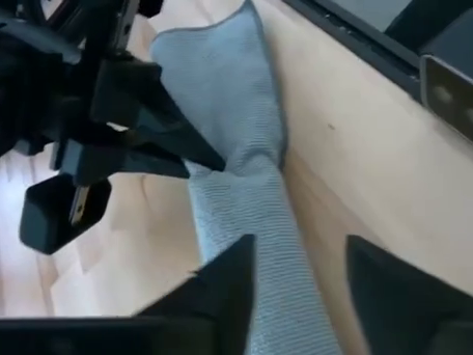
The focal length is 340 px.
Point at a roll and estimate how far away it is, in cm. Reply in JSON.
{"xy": [268, 249], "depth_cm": 17.8}
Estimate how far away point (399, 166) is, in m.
0.19
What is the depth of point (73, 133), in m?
0.19
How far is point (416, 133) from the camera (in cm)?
19.5
